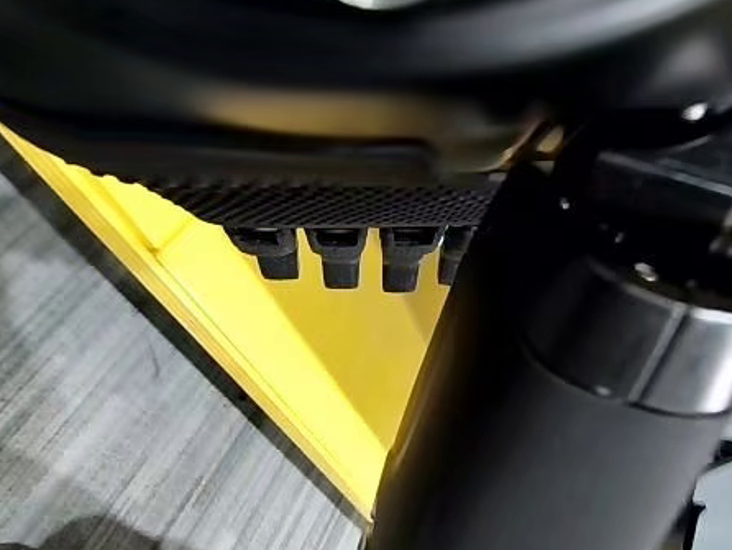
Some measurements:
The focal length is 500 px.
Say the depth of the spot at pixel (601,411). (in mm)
68 millimetres
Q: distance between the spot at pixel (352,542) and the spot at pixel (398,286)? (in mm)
1075 millimetres
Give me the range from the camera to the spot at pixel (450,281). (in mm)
179 millimetres
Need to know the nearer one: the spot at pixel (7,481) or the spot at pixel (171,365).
the spot at pixel (7,481)
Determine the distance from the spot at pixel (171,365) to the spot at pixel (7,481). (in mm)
225 millimetres
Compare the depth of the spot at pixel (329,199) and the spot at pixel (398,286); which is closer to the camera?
the spot at pixel (329,199)
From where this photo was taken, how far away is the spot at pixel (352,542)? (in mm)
1067 millimetres
